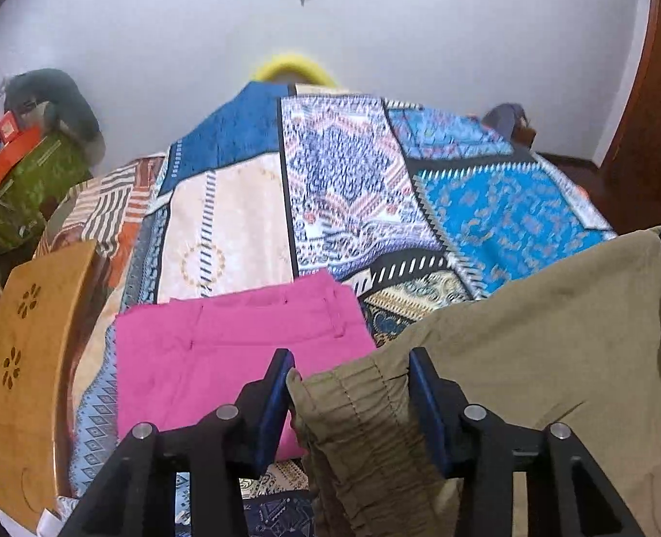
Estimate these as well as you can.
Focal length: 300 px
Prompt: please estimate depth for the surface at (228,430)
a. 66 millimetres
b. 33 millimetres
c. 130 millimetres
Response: a

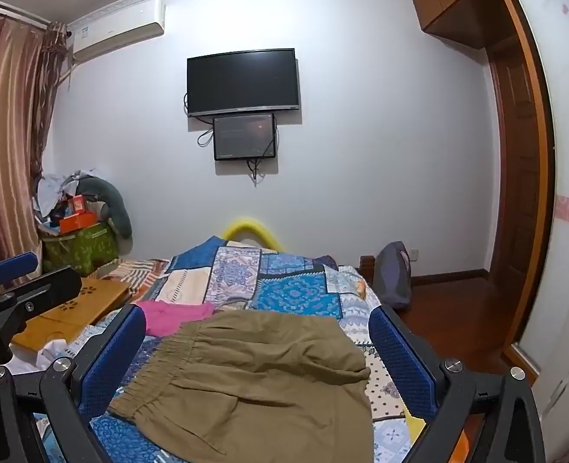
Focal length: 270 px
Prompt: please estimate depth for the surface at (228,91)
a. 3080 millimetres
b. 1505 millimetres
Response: b

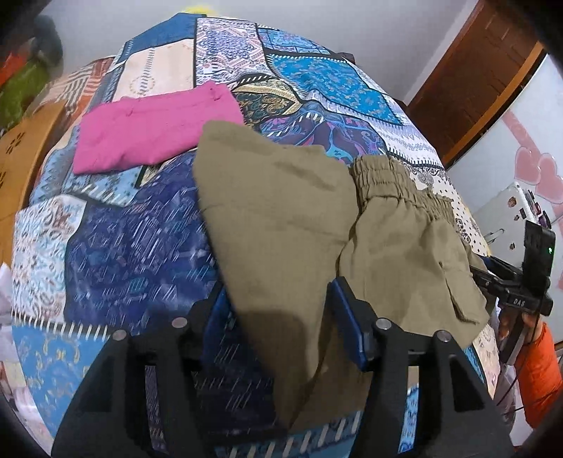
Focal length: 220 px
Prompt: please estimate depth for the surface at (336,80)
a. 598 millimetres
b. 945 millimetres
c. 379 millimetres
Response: c

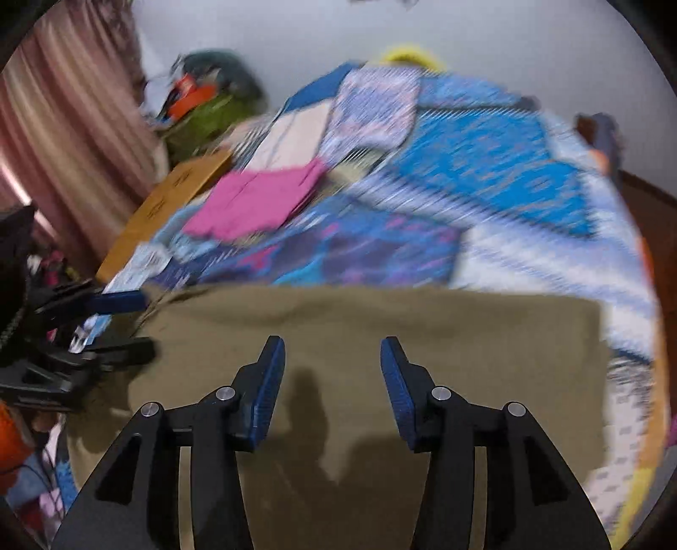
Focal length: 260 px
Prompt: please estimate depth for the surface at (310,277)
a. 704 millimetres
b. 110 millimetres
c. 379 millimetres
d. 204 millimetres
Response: d

